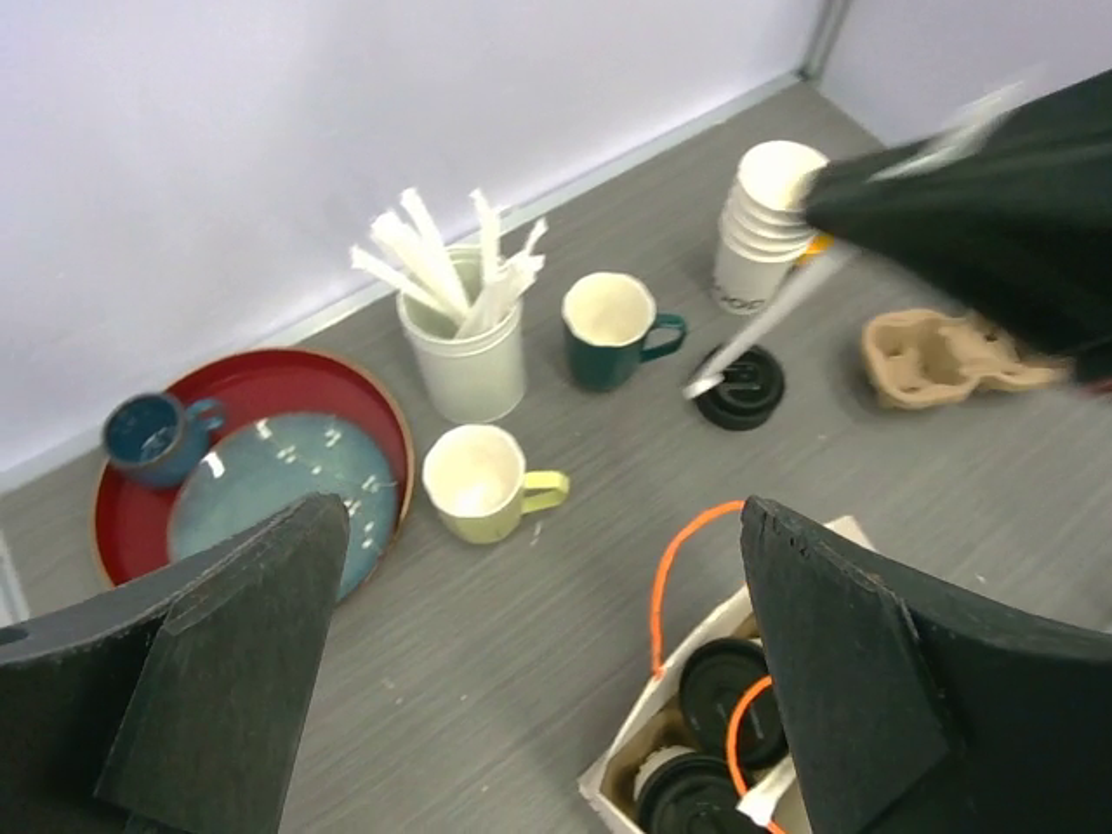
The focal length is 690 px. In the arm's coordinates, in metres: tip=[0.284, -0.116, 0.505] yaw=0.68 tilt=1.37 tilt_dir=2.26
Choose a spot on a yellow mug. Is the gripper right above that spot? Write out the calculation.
Yellow mug: pixel (480, 487)
Spot straight below the gripper: (554, 713)
Gap right in the picture ≈ -0.062 m
Gap up in the picture ≈ 0.168 m
Picture right, in the arm's axes = (cos(yaw), sin(yaw)) = (cos(0.68), sin(0.68)) = (0.778, 0.629)
Picture up, in the arm's axes = (-sin(yaw), cos(yaw)) = (-0.629, 0.778)
Move = gap right × picture right + gap up × picture up = -0.062 × (0.778, 0.629) + 0.168 × (-0.629, 0.778) = (-0.154, 0.092) m
Goal = tip + move = (0.284, -0.116) + (-0.154, 0.092) = (0.130, -0.024) m
Length of the move = √((-0.154)² + 0.092²) = 0.179 m
Lined up (within 0.02 m)? 0.179 ≥ 0.02, so no
